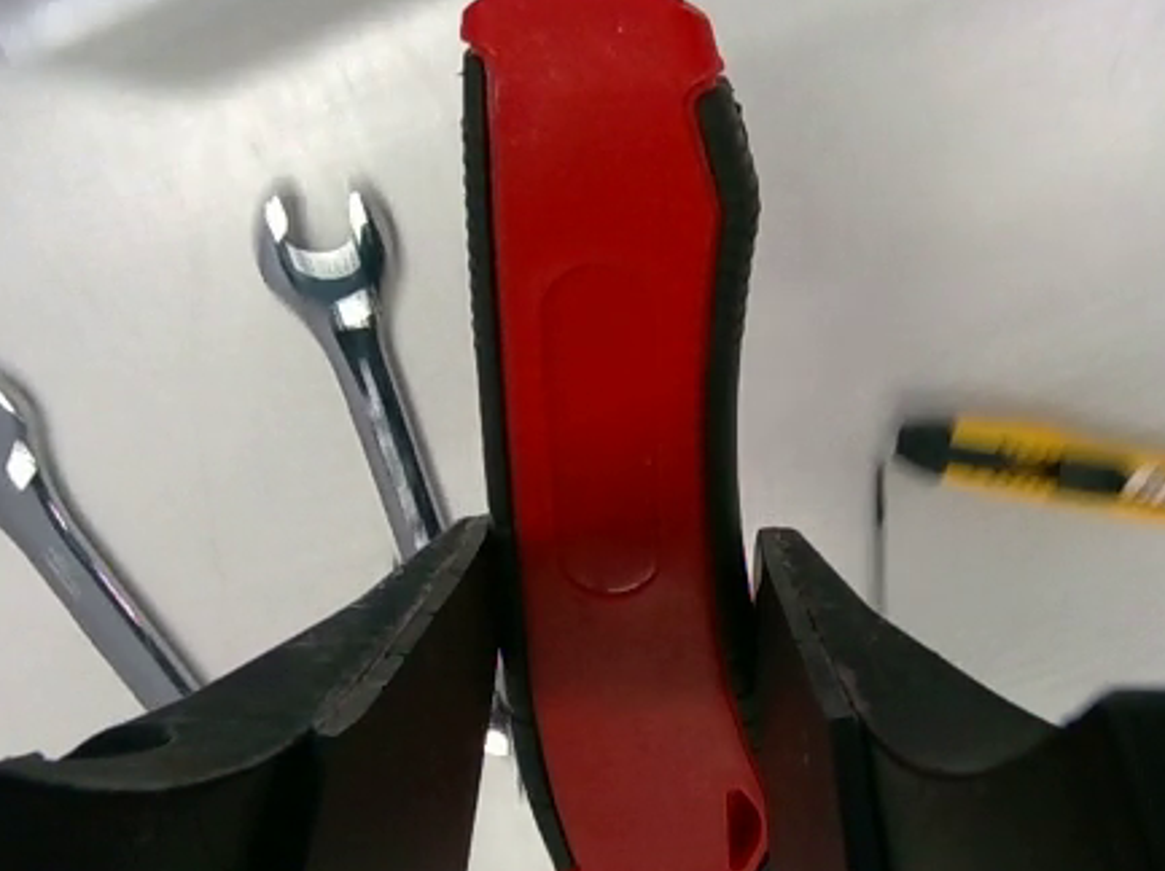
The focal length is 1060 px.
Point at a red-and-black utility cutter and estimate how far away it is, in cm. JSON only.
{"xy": [598, 305], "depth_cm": 11.2}
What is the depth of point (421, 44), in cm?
22.0
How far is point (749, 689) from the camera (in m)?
0.087
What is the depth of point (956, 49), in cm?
21.6
